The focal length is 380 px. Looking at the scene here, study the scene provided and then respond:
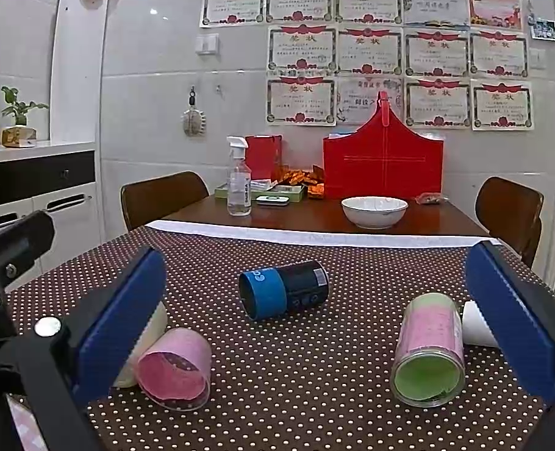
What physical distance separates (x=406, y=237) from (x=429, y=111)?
2.518 ft

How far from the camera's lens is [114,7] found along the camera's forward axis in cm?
147.6

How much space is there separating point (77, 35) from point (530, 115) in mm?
2152

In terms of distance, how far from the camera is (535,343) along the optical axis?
7.1cm

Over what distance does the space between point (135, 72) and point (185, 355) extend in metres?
1.553

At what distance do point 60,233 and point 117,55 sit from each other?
0.856m

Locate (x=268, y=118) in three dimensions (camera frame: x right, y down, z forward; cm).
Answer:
(-4.1, -42.7, 146.7)

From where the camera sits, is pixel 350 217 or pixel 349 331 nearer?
pixel 349 331

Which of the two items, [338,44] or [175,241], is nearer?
[175,241]

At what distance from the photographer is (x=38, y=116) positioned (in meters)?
1.573

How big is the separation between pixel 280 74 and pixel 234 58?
0.689 feet

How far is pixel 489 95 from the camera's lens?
1.266 meters

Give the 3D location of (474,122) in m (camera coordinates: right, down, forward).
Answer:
(0.784, -0.384, 1.308)

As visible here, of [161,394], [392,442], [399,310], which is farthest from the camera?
[399,310]

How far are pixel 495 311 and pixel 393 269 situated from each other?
588 millimetres

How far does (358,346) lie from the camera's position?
0.434 metres

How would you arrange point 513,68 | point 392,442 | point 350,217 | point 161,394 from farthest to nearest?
point 513,68, point 350,217, point 161,394, point 392,442

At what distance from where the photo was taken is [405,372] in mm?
317

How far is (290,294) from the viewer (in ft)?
1.613

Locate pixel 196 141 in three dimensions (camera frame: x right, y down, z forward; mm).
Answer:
(-350, -346, 1552)

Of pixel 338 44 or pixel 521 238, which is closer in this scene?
pixel 521 238

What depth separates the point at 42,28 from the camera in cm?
146.0

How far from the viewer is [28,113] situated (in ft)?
4.771
